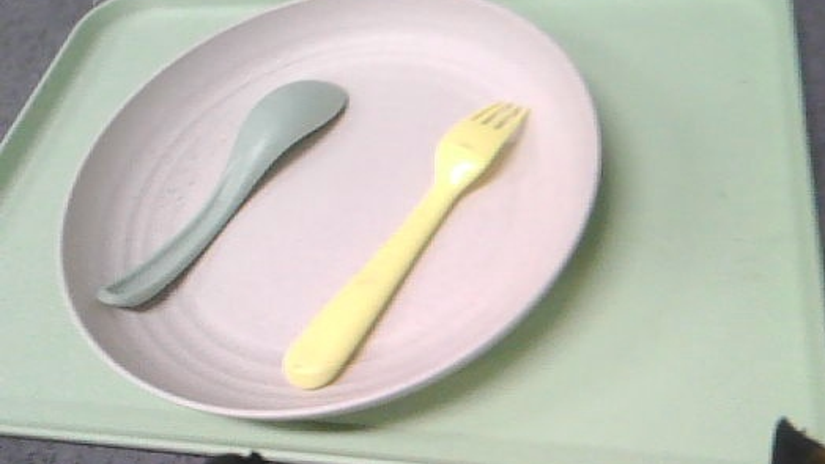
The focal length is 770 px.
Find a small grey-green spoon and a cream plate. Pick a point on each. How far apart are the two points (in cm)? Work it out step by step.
Small grey-green spoon: at (295, 109), depth ≈ 35.5 cm
Cream plate: at (421, 57), depth ≈ 37.5 cm
Offset across the image ≈ 6.3 cm
Depth offset = 37.5 − 35.5 = 2.0 cm
Distance = √(offset across the image² + depth offset²) = √(6.3² + 2.0²) = 6.6 cm
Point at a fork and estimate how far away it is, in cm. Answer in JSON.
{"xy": [474, 143], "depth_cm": 33.1}
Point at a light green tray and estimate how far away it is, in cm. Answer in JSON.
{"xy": [652, 373], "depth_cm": 27.3}
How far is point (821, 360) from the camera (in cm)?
25.9
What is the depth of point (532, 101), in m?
0.348
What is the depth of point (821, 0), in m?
0.368
